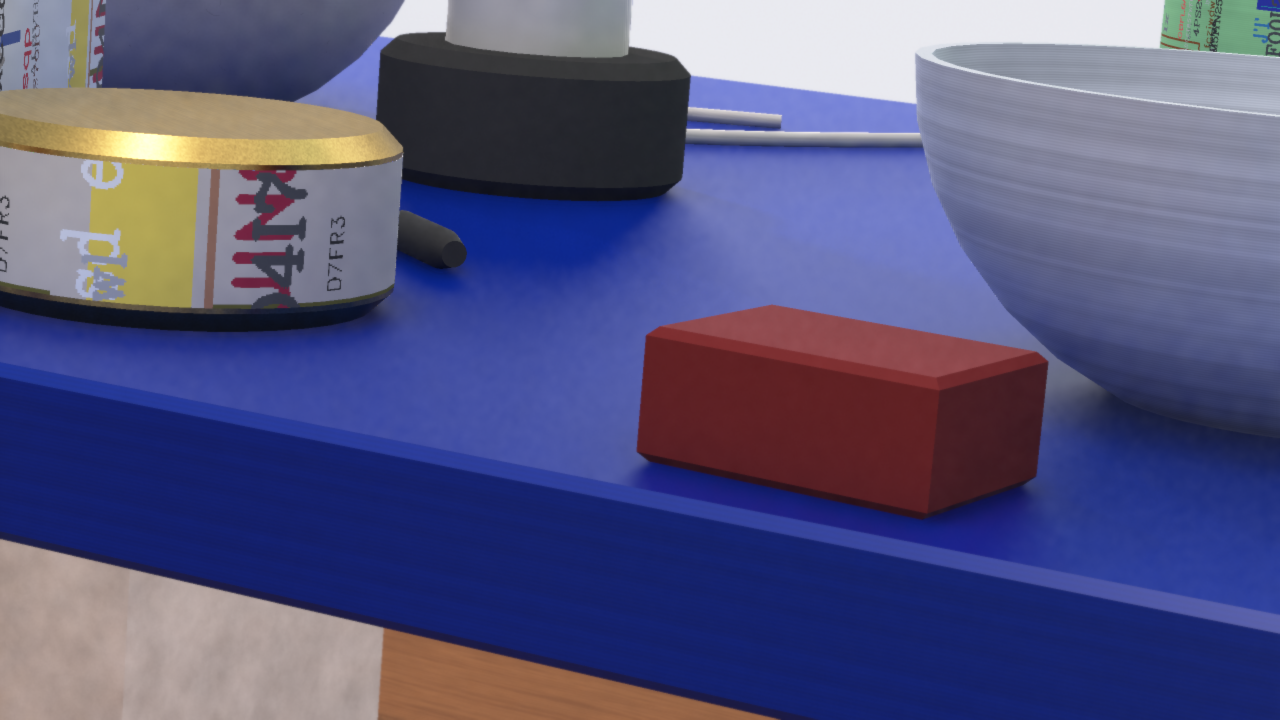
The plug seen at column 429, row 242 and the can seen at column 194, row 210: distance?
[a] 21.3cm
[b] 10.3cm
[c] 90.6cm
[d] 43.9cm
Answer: b
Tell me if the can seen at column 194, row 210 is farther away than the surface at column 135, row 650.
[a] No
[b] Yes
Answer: a
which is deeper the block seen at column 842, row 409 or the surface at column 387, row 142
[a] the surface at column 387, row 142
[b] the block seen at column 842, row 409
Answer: a
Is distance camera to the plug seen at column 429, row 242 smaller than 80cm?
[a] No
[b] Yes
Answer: b
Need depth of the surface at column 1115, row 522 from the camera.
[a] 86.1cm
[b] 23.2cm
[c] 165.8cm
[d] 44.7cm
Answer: d
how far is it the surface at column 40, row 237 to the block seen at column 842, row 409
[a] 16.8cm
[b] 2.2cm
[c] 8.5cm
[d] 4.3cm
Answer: a
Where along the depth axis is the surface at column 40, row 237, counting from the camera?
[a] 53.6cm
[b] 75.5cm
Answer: a
